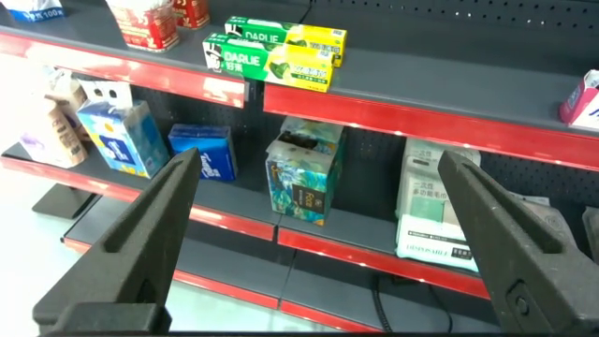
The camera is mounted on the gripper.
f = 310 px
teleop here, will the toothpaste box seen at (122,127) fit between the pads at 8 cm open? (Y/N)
N
